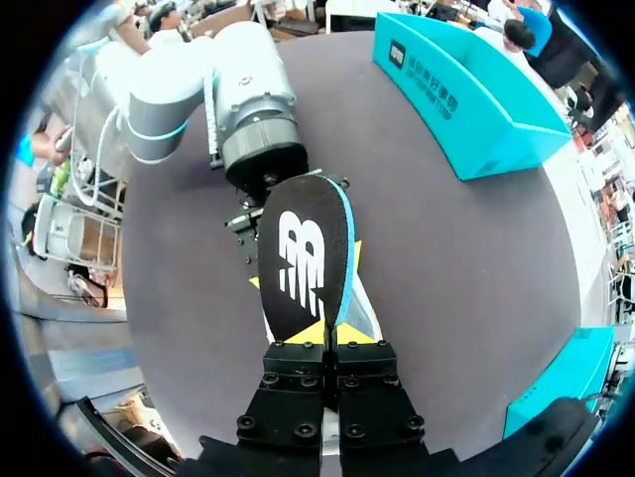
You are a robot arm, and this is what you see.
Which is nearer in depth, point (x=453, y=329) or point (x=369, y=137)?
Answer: Point (x=453, y=329).
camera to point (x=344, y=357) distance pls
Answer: 3.0 inches.
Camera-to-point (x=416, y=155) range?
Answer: 11.1 inches.
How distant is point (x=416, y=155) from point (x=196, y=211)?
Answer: 13.7 inches.
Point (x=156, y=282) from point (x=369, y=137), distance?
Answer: 16.4 inches.
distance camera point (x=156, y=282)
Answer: 9.9 inches.
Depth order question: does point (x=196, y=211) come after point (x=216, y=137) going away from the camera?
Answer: Yes.
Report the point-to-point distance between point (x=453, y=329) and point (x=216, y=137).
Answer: 14.7 inches.
